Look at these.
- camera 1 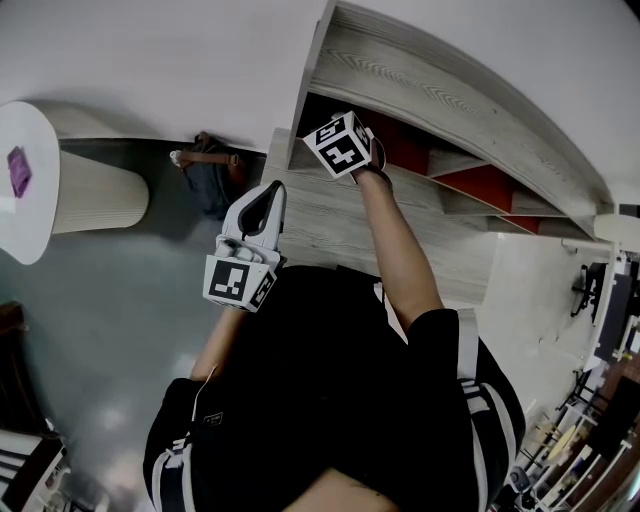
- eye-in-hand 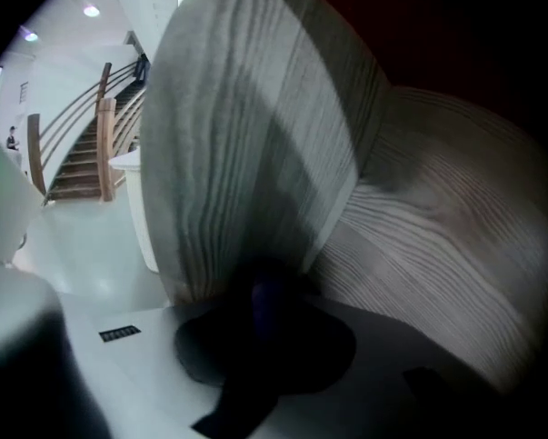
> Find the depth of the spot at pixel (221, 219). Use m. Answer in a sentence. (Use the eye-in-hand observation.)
It's 0.06m away.
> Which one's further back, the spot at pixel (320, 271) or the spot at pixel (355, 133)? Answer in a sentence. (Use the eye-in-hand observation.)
The more distant is the spot at pixel (320, 271).
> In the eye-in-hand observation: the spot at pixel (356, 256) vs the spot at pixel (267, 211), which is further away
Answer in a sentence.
The spot at pixel (356, 256) is deeper.
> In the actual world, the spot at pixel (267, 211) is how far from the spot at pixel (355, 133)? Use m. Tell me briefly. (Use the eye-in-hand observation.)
Roughly 0.07m in a straight line.
